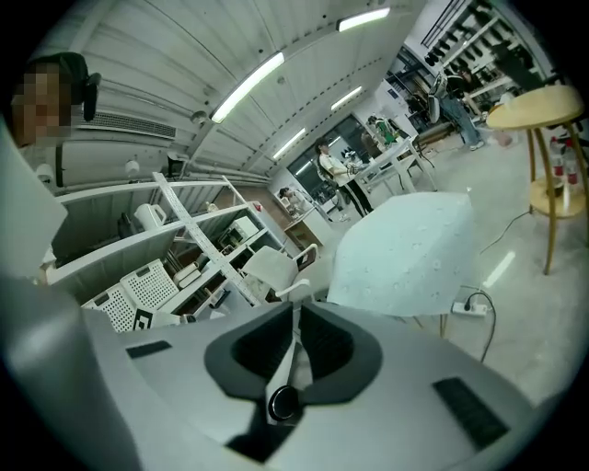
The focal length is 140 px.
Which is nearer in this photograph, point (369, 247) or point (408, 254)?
point (408, 254)

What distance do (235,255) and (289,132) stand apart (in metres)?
3.901

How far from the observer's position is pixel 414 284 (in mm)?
252

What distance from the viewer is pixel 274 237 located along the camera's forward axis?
76.43 inches

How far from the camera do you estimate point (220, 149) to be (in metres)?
2.399

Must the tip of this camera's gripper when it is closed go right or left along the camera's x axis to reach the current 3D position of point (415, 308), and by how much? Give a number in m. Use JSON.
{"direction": "right", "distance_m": 0.270}

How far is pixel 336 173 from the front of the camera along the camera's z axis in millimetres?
1836

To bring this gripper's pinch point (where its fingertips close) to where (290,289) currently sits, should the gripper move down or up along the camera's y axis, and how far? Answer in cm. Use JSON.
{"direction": "down", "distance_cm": 32.0}

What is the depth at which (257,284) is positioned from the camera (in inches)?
46.16

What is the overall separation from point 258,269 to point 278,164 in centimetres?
438.0

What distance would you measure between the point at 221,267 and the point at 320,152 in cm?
198.5

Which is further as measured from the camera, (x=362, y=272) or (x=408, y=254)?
(x=362, y=272)

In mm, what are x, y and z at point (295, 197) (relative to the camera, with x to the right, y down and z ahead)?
(33, -835, 3133)

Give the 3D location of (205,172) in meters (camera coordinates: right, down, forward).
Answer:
(-1.642, -1.131, 2.193)

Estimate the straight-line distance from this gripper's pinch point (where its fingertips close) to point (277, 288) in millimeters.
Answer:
987

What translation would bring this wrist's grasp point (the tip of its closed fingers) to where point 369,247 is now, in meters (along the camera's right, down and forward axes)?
(0.283, 0.000, 0.366)

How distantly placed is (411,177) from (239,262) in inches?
134.31

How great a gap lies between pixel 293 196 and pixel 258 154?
1.661 meters

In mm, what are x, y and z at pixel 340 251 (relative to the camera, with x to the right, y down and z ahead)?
(211, 83, 609)

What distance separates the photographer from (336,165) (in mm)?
1841

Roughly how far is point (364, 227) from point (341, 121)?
17.505 ft

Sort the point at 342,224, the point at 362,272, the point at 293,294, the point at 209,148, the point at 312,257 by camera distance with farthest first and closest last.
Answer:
the point at 342,224
the point at 209,148
the point at 312,257
the point at 293,294
the point at 362,272

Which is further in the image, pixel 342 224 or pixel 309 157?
pixel 309 157

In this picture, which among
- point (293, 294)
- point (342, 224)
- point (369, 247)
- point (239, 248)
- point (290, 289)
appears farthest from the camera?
point (342, 224)

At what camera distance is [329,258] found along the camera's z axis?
3.872 ft

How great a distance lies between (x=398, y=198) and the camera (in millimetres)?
603

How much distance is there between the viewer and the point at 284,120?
2931mm
